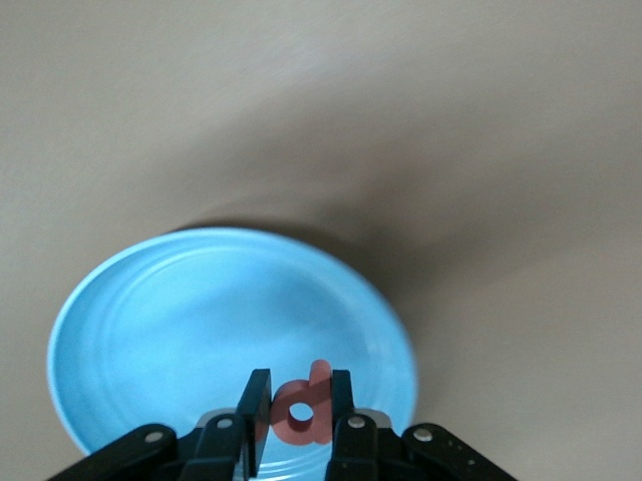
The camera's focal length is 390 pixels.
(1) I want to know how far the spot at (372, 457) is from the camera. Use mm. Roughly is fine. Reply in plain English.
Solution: From where the picture was taken, the spot at (372, 457) is about 95 millimeters away.
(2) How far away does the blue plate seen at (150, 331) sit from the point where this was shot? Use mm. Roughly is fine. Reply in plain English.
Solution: The range from the camera to the blue plate seen at (150, 331) is 213 millimeters.
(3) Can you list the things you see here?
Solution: Blue plate, pinkish letter-shaped piece, black gripper, pale surface
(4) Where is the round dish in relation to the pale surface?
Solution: The round dish is resting on the pale surface.
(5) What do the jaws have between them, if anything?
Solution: A pinkish piece shaped like a letter
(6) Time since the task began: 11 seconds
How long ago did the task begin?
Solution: The task began 11 seconds ago.
